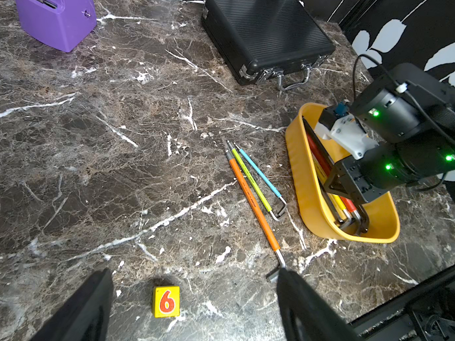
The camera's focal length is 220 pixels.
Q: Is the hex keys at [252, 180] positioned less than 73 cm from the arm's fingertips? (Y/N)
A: Y
